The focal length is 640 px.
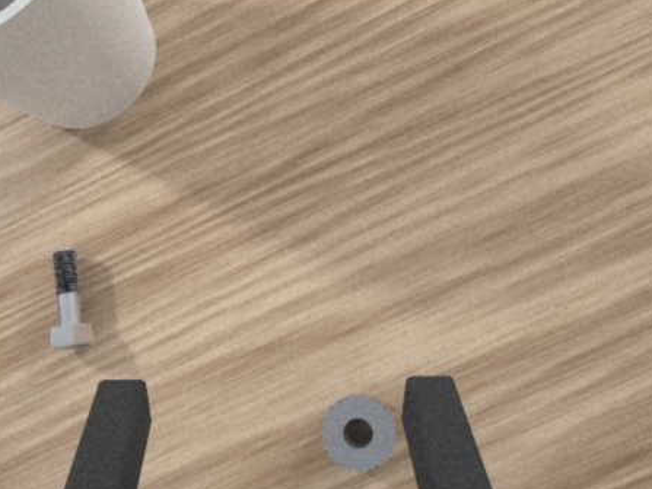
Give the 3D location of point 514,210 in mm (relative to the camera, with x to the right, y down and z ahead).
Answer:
(58, -10, 204)

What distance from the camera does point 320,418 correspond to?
197 millimetres

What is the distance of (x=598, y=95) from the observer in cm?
20.9

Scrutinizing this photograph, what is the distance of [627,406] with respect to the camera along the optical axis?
0.190 m

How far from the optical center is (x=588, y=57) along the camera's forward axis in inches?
8.35

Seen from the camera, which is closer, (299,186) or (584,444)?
(584,444)

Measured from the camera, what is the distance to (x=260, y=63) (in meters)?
0.223

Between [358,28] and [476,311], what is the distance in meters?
0.103

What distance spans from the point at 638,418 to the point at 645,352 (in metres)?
0.019

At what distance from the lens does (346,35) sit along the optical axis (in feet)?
0.728

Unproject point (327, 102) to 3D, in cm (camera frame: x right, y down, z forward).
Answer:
(0.0, -4.8, 21.8)

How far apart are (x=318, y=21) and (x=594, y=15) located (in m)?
0.089

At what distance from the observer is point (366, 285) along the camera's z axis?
0.204m

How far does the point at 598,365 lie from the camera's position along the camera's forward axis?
19.3 cm

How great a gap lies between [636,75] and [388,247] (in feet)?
0.308

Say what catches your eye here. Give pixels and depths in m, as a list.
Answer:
- bolt (69, 304): 0.202 m
- gear (358, 451): 0.179 m
- cup (21, 50): 0.159 m
